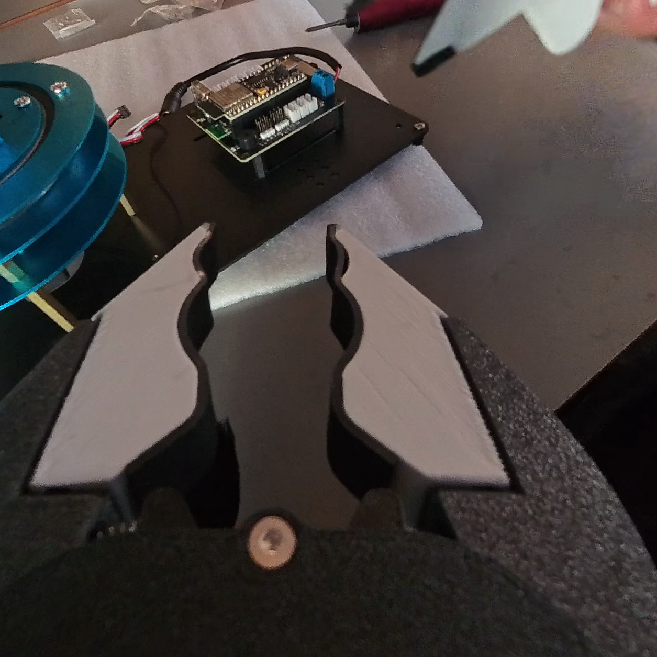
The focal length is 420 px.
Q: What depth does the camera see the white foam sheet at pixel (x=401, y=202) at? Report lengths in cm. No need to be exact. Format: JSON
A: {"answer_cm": 21}
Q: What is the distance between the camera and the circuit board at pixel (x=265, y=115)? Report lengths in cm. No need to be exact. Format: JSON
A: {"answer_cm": 20}
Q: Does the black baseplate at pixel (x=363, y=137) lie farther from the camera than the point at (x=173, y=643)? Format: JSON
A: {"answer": true}
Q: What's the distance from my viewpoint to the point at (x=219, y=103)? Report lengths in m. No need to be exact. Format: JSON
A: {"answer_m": 0.19}
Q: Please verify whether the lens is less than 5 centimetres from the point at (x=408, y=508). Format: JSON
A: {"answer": false}
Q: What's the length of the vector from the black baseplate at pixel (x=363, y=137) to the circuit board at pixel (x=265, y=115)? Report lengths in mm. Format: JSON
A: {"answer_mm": 56}
